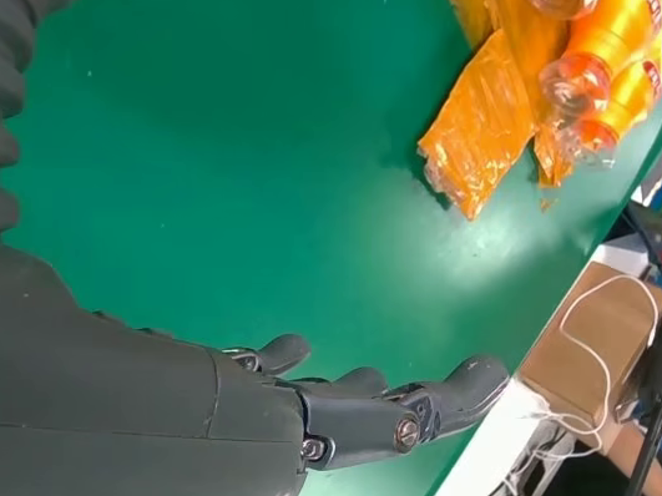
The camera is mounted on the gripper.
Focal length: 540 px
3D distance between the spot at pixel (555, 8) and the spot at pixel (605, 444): 0.64m.
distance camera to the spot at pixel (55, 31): 0.24m.
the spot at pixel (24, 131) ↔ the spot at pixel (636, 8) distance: 0.45m.
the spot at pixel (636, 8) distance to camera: 0.42m.
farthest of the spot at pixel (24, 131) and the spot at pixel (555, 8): The spot at pixel (555, 8).
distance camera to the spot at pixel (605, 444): 0.75m.
